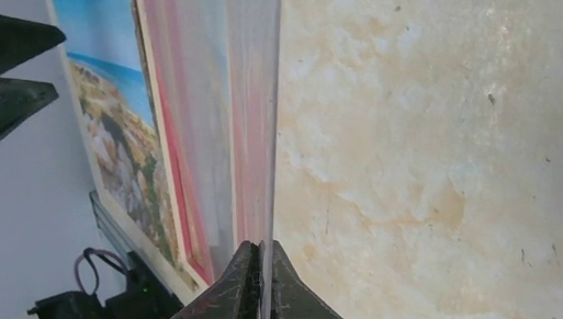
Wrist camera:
[request] Work out how far point (x=542, y=117) is from the camera's viewpoint. A rough figure will do.
[reply] 14 centimeters
[request] Work out how far point (x=55, y=130) is from the camera's viewpoint. A rough figure will do.
[reply] 78 centimeters
[request] Work out how far point (x=229, y=162) is from the camera's viewpoint. A rough figure will do.
[reply] 34 centimeters
[request] Work out how far point (x=67, y=305) is from the camera's viewpoint. A rough figure will do.
[reply] 56 centimeters
[request] Work out how far point (x=423, y=8) is from the camera's viewpoint. A rough figure will do.
[reply] 17 centimeters
